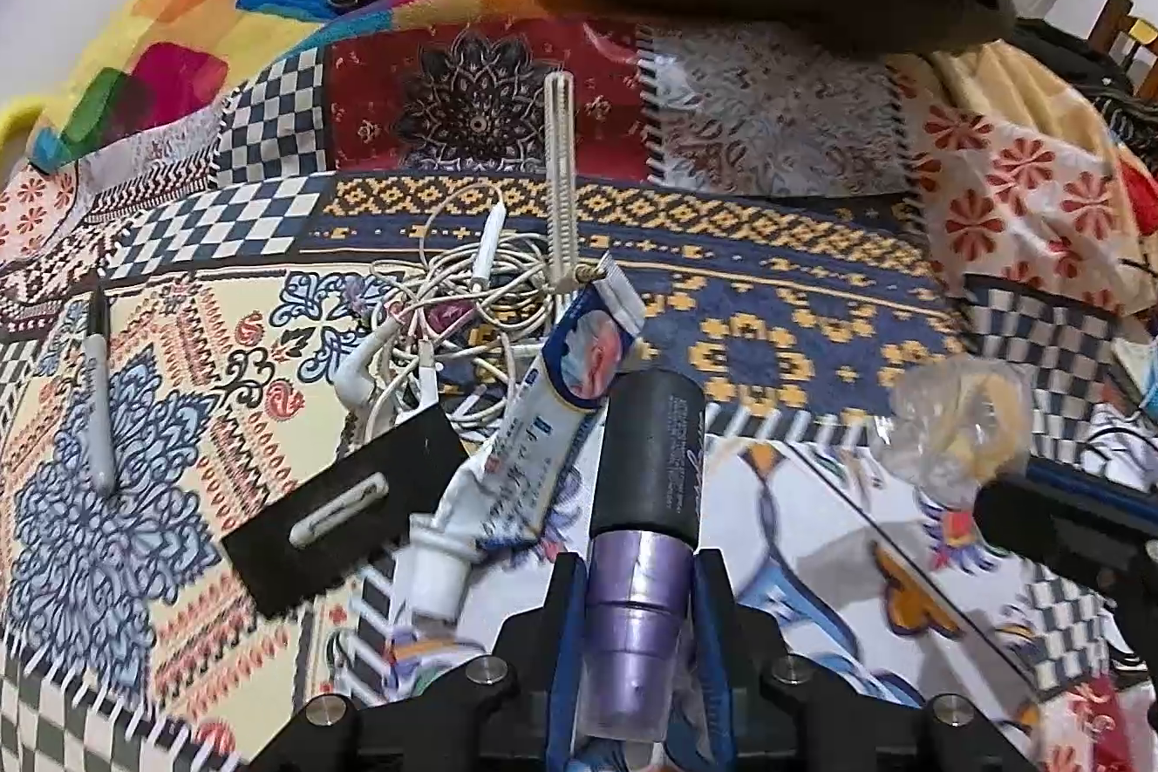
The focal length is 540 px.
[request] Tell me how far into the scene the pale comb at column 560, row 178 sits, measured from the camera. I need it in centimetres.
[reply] 15.6cm
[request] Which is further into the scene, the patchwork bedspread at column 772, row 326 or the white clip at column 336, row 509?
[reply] the patchwork bedspread
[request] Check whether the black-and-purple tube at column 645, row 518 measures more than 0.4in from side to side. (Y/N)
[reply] Y
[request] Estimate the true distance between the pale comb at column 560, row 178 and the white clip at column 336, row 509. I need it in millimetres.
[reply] 118mm
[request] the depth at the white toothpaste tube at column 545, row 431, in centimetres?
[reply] 13.6cm
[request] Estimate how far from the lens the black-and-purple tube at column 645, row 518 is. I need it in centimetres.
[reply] 11.3cm
